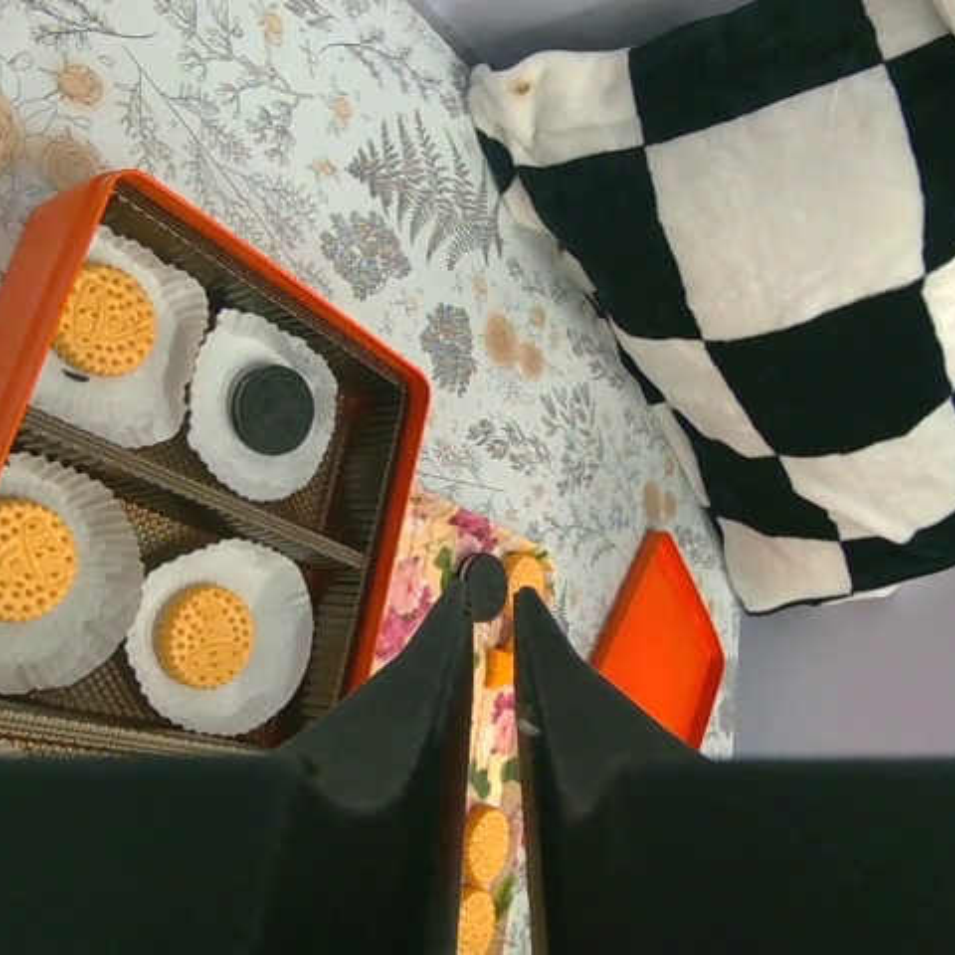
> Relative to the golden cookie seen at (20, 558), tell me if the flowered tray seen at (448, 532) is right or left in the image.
right
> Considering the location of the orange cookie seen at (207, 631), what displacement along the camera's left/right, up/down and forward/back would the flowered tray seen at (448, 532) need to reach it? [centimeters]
10.2cm to the left, 3.8cm down, 16.1cm back
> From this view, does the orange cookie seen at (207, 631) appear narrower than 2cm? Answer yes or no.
no
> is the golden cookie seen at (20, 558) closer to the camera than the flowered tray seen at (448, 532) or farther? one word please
closer
